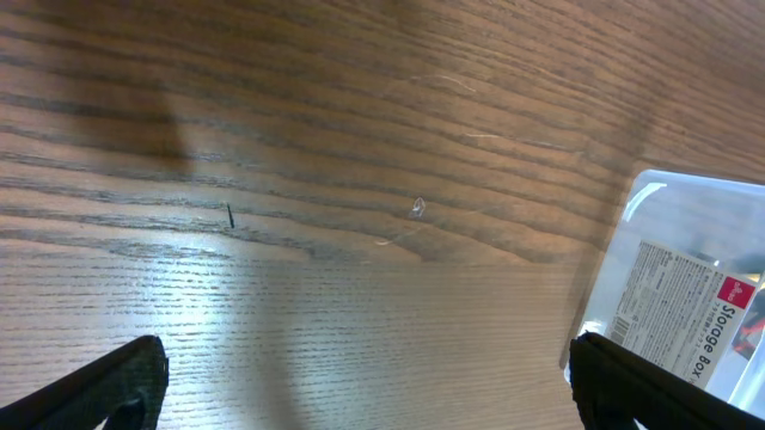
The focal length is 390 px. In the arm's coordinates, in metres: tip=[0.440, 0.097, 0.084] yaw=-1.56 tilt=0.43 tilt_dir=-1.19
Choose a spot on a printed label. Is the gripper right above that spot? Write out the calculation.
Printed label: pixel (684, 303)
Going straight down, the gripper lands at: (301, 231)
Offset right in the picture: about 0.193 m
Offset up in the picture: about -0.046 m
Picture right, in the arm's axes = (cos(yaw), sin(yaw)) = (cos(-1.56), sin(-1.56)) = (0.011, -1.000)
Picture up, in the arm's axes = (-sin(yaw), cos(yaw)) = (1.000, 0.011)
Move = offset right * picture right + offset up * picture up = 0.193 * (0.011, -1.000) + (-0.046) * (1.000, 0.011) = (-0.044, -0.194) m
Target = tip + move = (0.440, 0.097) + (-0.044, -0.194) = (0.396, -0.097) m
Distance to move = sqrt((-0.044)^2 + (-0.194)^2) = 0.199 m
Lined up (within 0.02 m)? 0.199 >= 0.02, so no
